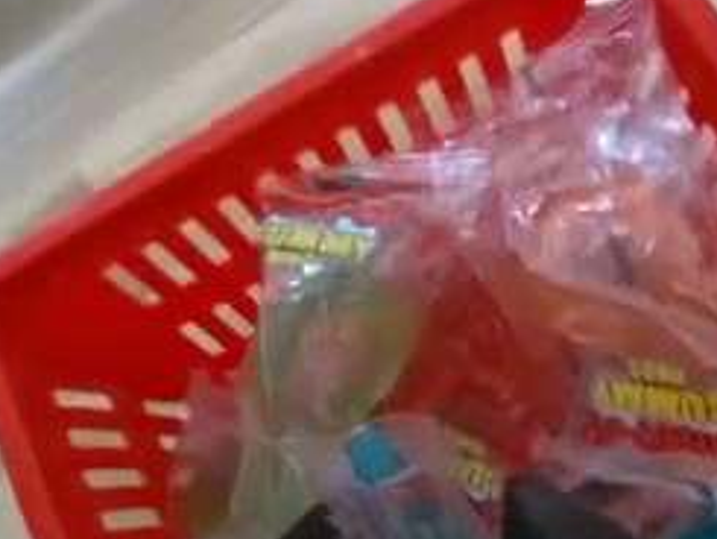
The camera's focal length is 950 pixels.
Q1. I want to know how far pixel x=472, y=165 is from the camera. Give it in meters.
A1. 0.130 meters, roughly.

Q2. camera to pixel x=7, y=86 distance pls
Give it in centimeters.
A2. Roughly 22.0 centimeters.

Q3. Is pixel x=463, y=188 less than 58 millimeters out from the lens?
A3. nope

